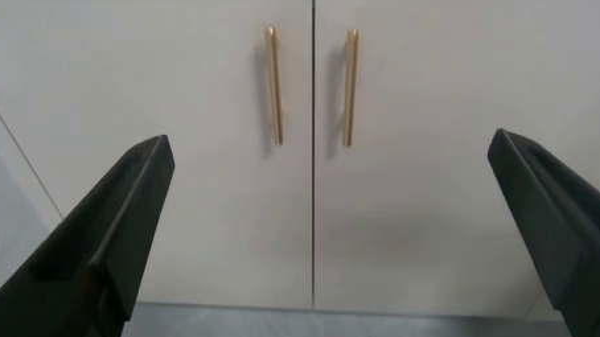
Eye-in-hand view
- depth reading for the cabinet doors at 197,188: 0.57 m.
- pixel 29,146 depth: 0.54 m.
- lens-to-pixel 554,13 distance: 0.39 m.
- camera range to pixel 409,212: 0.58 m.
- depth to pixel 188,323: 0.88 m.
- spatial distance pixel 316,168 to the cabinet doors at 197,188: 0.16 m.
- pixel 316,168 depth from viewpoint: 0.53 m.
